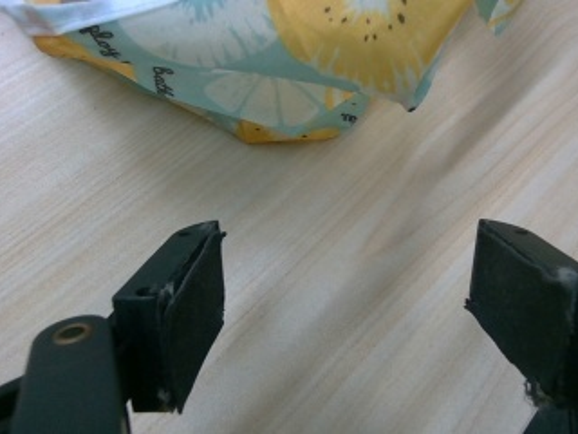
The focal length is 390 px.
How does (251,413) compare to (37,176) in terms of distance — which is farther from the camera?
(37,176)

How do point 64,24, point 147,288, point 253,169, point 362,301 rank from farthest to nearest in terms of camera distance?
point 253,169
point 362,301
point 64,24
point 147,288

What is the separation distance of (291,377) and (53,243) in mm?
93

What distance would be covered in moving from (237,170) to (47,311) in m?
0.076

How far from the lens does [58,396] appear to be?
0.052m

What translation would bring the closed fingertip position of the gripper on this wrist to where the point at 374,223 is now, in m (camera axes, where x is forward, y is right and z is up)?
(0.024, 0.012, 0.005)

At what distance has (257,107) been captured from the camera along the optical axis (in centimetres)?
11.8

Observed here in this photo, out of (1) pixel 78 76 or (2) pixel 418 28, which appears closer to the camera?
(2) pixel 418 28

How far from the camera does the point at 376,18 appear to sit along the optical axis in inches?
2.81

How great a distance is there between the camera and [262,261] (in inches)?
5.21

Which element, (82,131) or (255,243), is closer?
(255,243)

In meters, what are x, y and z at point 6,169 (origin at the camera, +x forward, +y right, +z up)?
(0.153, -0.105, 0.018)

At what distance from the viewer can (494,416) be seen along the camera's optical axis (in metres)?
0.108

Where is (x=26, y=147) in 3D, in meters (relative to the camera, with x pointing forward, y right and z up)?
(0.158, -0.101, 0.027)

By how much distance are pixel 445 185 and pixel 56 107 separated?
157mm

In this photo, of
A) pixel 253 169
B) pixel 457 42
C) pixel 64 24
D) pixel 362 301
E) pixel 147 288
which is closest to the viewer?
pixel 147 288

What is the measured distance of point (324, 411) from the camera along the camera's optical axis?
0.367 feet

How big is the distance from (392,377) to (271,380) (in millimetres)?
36

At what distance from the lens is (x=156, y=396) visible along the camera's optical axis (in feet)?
0.229

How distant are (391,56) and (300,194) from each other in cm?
7.4

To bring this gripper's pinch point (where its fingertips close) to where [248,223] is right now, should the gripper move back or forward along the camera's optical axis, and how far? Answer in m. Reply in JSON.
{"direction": "forward", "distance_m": 0.026}

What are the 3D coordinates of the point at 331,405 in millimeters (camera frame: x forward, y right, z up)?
(112, 12, -55)

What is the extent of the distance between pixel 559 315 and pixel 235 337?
0.088 m

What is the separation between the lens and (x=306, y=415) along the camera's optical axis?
0.366 ft

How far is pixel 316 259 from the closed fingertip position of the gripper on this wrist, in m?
0.022

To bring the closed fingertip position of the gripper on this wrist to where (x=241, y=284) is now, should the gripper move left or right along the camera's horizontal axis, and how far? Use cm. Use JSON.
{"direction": "left", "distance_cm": 3.3}

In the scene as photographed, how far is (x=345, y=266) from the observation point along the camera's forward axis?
0.426ft
